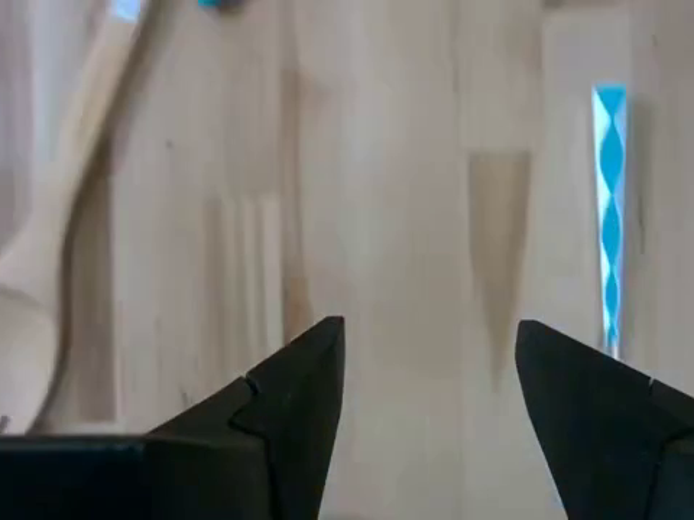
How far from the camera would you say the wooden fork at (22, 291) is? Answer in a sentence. It's about 248 mm away.
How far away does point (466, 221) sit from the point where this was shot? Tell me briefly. About 228 mm.
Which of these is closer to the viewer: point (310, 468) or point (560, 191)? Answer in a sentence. Point (310, 468) is closest.
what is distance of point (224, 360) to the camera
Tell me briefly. Close to 242 mm.
